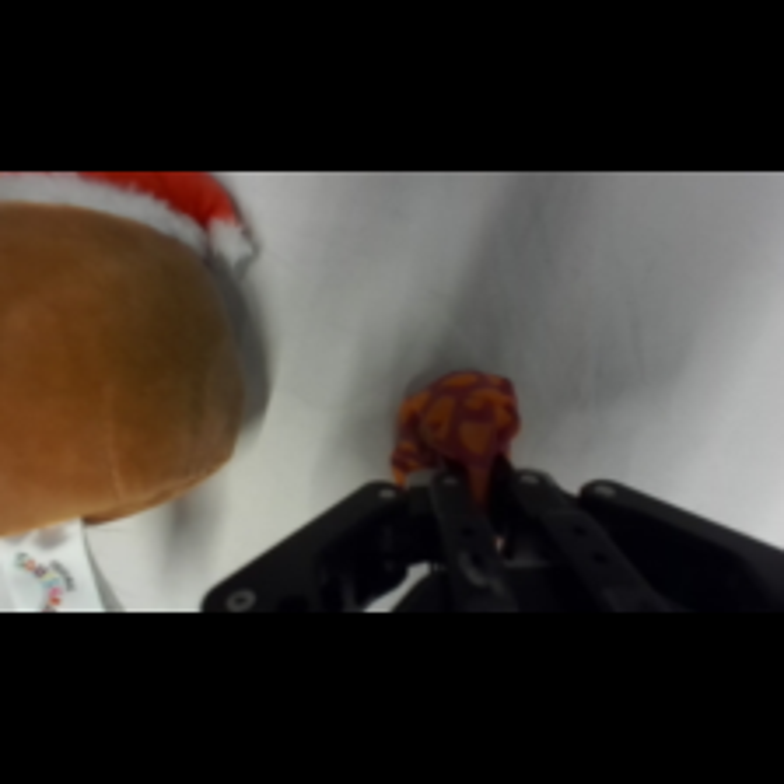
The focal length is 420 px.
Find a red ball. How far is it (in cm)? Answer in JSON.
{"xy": [460, 418], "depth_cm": 14.3}
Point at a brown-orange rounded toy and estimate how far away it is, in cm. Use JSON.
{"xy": [106, 369], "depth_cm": 10.6}
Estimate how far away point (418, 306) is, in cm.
17.0
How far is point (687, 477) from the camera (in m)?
0.187
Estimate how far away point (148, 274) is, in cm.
11.6
